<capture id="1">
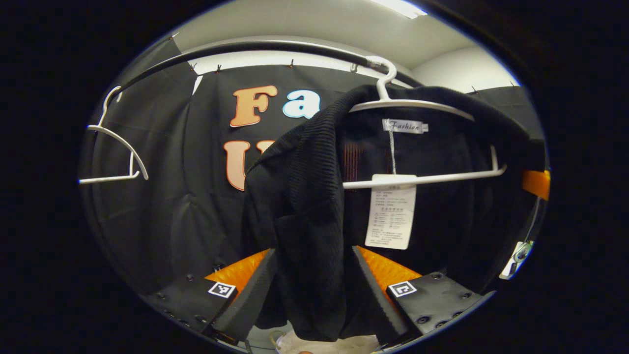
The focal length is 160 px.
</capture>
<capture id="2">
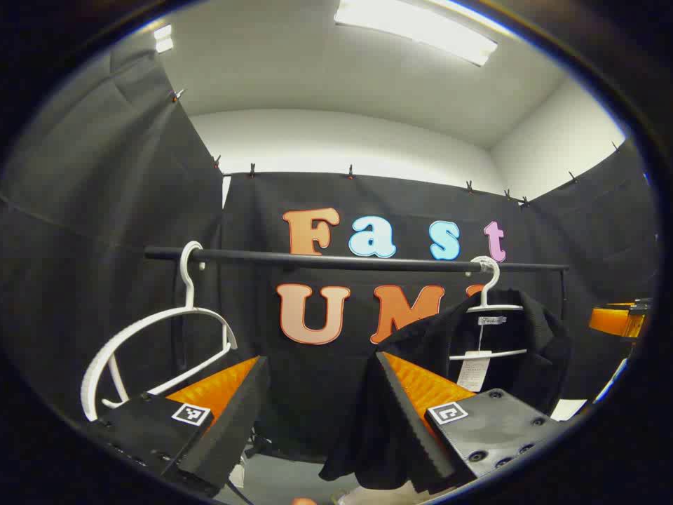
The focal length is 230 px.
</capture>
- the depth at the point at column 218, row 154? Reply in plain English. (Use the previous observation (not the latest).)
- Approximately 73.2 cm.
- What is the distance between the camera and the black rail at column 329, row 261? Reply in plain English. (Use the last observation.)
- Maybe 27.6 cm.
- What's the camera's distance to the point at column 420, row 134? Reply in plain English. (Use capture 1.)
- 13.8 cm, roughly.
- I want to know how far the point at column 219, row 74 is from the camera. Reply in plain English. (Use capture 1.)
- Depth: 72.9 cm.
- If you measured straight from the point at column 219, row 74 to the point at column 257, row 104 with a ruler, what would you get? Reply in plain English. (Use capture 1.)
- It's about 52.2 cm.
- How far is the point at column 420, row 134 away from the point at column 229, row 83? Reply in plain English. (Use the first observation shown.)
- Around 112.5 cm, point to point.
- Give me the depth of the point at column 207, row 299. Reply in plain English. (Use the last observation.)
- About 78.9 cm.
